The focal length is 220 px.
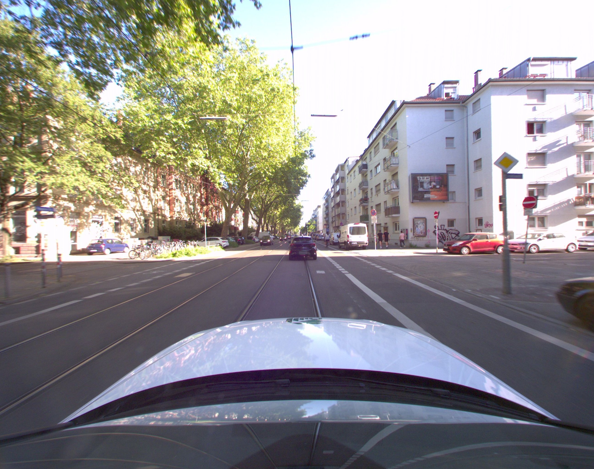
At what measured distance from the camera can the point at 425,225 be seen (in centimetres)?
2207

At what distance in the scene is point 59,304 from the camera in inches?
218

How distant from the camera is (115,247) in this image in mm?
21167

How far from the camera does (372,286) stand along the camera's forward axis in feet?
22.1

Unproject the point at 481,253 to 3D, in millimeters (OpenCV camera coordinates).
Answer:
(12704, 1419, 15664)

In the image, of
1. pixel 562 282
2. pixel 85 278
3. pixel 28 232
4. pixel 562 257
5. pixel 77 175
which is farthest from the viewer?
pixel 28 232

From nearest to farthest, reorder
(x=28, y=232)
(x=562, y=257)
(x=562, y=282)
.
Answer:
1. (x=562, y=282)
2. (x=562, y=257)
3. (x=28, y=232)

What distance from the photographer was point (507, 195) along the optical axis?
19.2 meters

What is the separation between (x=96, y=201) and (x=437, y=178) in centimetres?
3500

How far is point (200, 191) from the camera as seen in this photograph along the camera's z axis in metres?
48.0

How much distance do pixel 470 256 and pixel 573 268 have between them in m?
5.14

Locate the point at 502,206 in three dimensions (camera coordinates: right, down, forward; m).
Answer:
(17.38, -2.29, 19.20)

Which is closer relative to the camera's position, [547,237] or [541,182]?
[547,237]

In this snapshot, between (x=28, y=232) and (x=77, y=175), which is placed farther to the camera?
(x=28, y=232)

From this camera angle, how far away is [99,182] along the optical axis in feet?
61.2

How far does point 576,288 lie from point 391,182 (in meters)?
22.2

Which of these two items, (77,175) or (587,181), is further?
(587,181)

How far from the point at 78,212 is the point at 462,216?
37.4 m

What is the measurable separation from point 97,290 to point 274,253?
12.0 m

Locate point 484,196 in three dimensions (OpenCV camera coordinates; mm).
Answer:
(16617, -3282, 20115)

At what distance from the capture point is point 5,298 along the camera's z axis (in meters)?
6.34

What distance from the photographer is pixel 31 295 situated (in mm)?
6681

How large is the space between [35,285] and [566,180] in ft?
115
